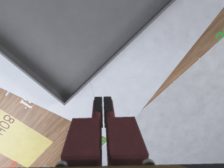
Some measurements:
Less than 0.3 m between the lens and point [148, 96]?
yes
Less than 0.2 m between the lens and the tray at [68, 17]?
yes
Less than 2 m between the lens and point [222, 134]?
yes
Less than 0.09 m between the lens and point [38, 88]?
no
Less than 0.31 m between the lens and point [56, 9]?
yes
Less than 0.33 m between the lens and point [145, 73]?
yes
